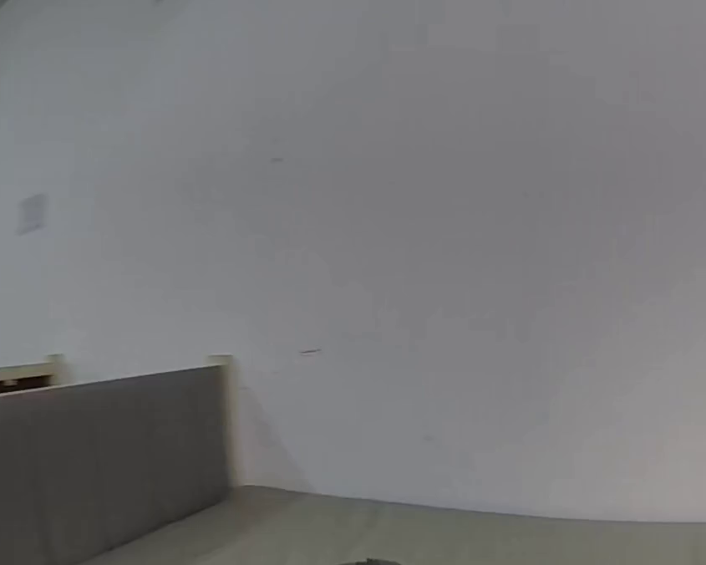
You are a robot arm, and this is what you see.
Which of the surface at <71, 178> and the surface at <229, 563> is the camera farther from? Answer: the surface at <71, 178>
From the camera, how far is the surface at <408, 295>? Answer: 116.1 centimetres
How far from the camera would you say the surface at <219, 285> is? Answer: 137.5 centimetres
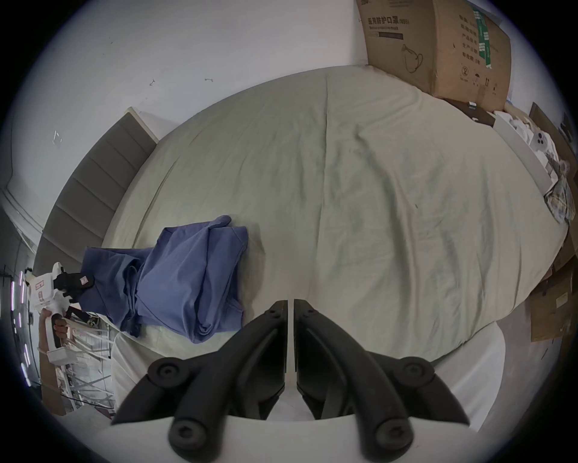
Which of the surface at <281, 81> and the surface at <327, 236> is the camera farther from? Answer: the surface at <281, 81>
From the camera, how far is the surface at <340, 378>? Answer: 4.5 centimetres
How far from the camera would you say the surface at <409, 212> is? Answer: 18.2 centimetres
